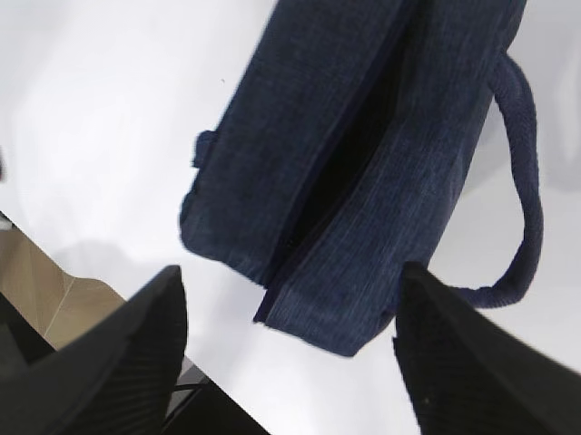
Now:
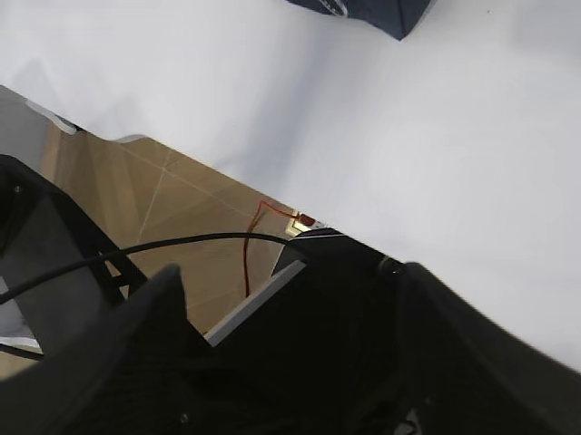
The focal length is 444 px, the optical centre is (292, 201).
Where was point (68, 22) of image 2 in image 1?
[41, 145]
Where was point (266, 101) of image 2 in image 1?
[225, 298]
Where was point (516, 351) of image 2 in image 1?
on the gripper
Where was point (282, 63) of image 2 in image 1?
hidden
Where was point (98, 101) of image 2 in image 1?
[65, 236]
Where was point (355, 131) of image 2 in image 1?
[299, 354]
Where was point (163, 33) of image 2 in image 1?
[137, 196]
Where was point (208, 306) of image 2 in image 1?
hidden
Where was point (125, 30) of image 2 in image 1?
[99, 178]
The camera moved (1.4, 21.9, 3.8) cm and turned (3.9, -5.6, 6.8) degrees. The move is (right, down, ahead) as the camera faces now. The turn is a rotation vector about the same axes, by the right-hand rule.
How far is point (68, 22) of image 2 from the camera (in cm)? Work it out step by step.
Same point in image 1: (41, 145)
Lens distortion: small
Without the rotation = (41, 145) rotated by (-3.9, 5.6, -6.8) degrees = (93, 203)
Parallax in y = 203 - 22 = 181 px
Pixels from centre = 203 - 201 = 2 px
Depth = (focal length · move down - pixels from centre · move ahead) / parallax = (444 · 21.9 - 2 · 3.8) / 181 = (9723.6 - 7.6) / 181 = 9716 / 181 = 53.7 cm
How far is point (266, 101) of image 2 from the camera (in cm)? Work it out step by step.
Same point in image 1: (225, 298)
Lens distortion: small
Without the rotation = (225, 298) rotated by (-3.9, 5.6, -6.8) degrees = (282, 334)
Parallax in y = 334 - 101 = 233 px
Pixels from centre = 334 - 201 = 133 px
Depth = (focal length · move down - pixels from centre · move ahead) / parallax = (444 · 21.9 - 133 · 3.8) / 233 = (9723.6 - 505.4) / 233 = 9218.2 / 233 = 39.6 cm
